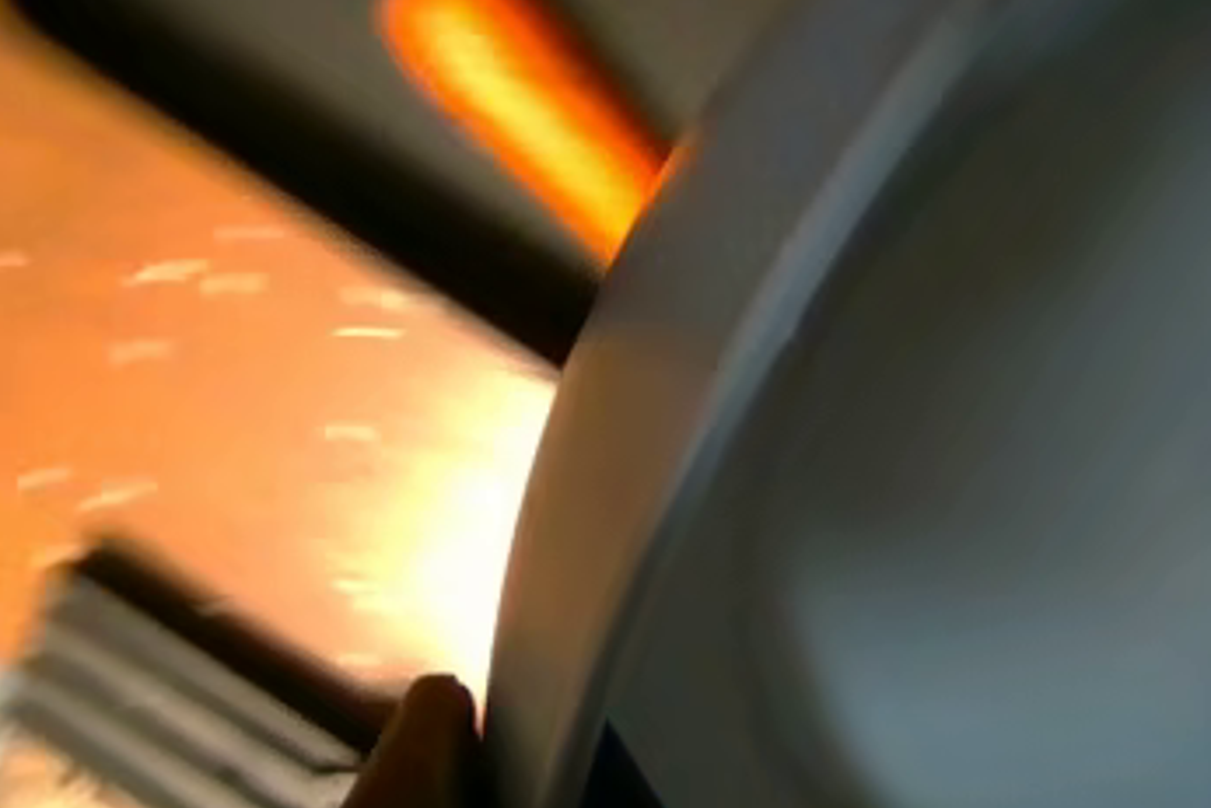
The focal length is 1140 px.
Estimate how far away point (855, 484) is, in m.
0.11
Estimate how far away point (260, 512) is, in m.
0.34
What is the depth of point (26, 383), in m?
0.35
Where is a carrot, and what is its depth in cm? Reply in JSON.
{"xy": [488, 54], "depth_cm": 28.8}
